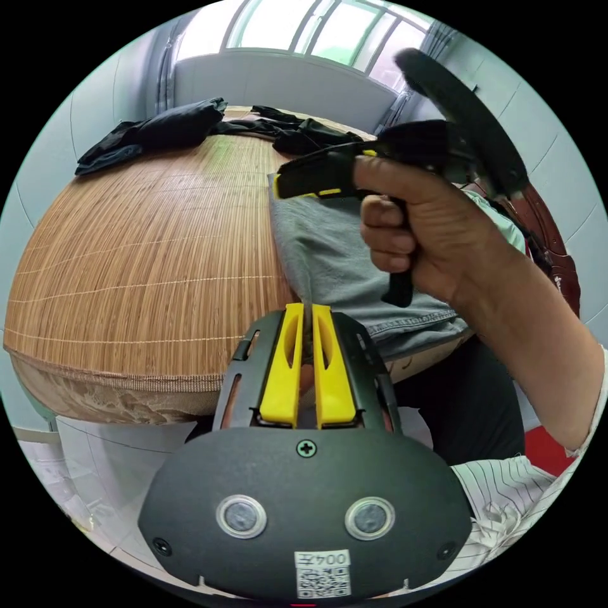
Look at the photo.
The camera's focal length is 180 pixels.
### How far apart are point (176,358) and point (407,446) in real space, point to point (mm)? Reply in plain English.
The direct distance between point (176,358) and point (407,446) works out to 212 mm.

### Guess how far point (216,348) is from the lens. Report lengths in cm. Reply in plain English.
The distance from the camera to point (216,348) is 17.8 cm.

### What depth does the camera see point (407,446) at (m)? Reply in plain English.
The range from the camera to point (407,446) is 0.044 m.

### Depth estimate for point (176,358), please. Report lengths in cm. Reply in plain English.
In camera coordinates, point (176,358) has a depth of 16.1 cm.

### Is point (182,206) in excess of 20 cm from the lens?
Yes.

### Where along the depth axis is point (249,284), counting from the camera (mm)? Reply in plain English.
The camera sees point (249,284) at a depth of 221 mm.

